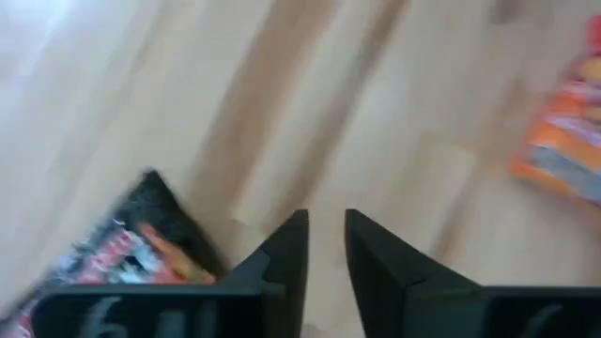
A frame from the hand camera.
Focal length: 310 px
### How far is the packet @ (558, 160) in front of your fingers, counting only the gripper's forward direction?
approx. 0.074 m

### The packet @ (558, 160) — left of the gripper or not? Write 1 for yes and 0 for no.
0

